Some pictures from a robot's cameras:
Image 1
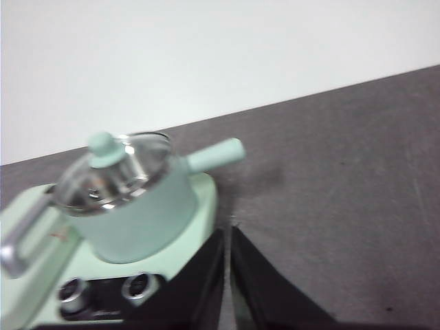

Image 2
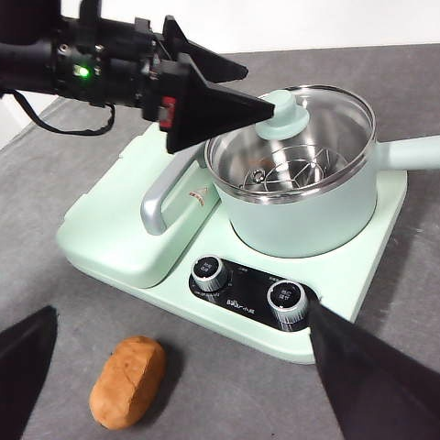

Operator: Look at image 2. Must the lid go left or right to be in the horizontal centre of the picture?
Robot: left
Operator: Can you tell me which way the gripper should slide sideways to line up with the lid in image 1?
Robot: left
